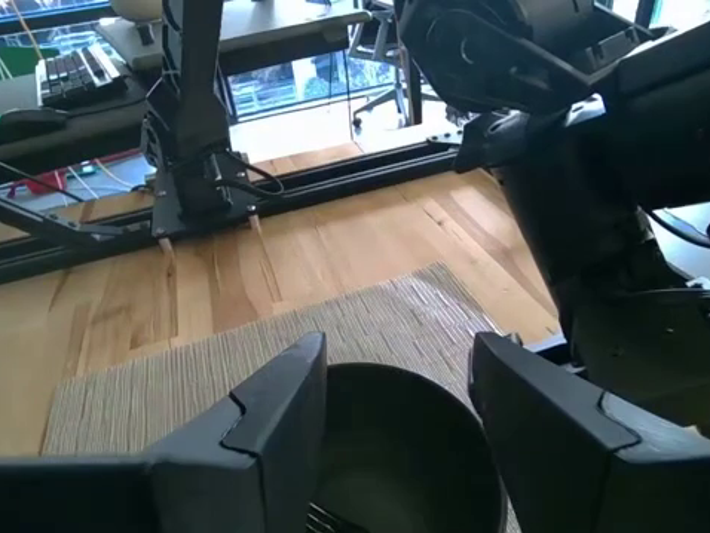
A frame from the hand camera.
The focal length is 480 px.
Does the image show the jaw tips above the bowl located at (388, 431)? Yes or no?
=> Yes.
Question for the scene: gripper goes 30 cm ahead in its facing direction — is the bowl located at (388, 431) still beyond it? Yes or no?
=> no
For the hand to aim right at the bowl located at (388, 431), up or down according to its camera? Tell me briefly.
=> In the picture, down.
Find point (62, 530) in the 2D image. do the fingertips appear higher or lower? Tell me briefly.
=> The fingertips are higher in the 2D image.
